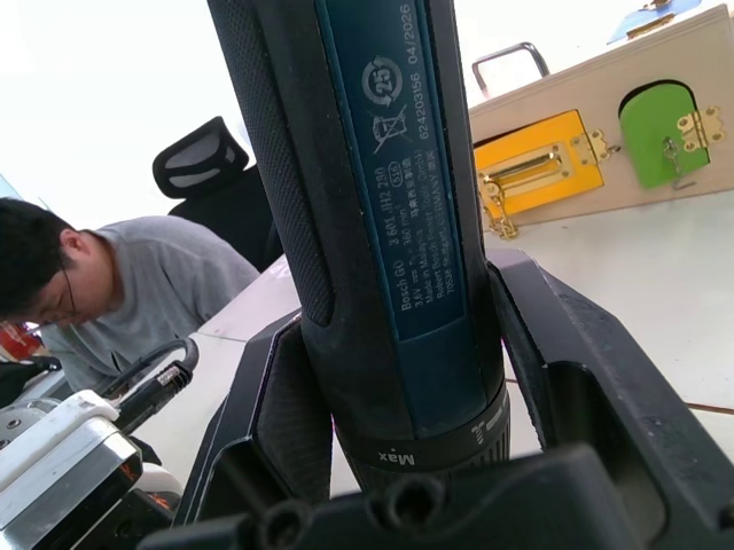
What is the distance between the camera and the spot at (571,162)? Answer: 35.9 centimeters, roughly.
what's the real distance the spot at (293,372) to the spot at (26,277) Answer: Estimated: 88.1 centimeters.
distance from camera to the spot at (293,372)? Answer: Somewhere near 7.5 centimeters.
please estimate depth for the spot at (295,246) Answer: Maybe 6.7 centimeters.
